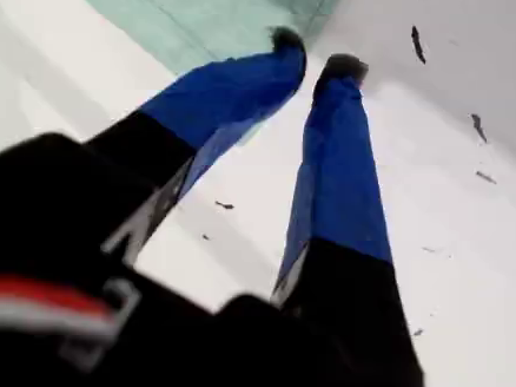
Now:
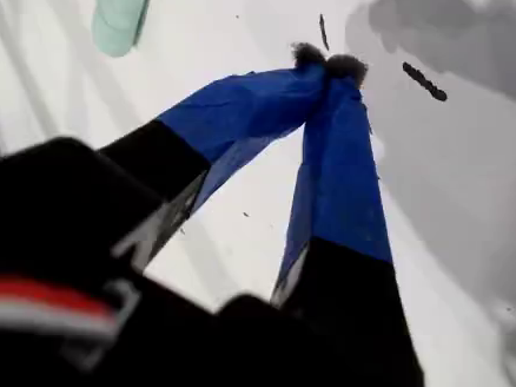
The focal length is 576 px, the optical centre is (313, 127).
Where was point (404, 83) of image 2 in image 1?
out of view
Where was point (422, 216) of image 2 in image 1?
out of view
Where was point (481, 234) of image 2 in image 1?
out of view
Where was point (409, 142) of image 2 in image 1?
out of view
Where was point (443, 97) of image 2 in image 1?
out of view
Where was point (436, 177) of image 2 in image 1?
out of view
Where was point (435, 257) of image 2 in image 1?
out of view
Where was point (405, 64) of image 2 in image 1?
out of view
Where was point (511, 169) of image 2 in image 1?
out of view
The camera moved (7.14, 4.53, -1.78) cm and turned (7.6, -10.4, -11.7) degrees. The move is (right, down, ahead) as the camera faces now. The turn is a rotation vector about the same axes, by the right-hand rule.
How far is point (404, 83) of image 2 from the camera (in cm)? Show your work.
Same point in image 1: out of view, so can't triangulate
Depth ~ 18.6 cm
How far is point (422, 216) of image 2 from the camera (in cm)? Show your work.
Same point in image 1: out of view, so can't triangulate
Depth ~ 19.5 cm
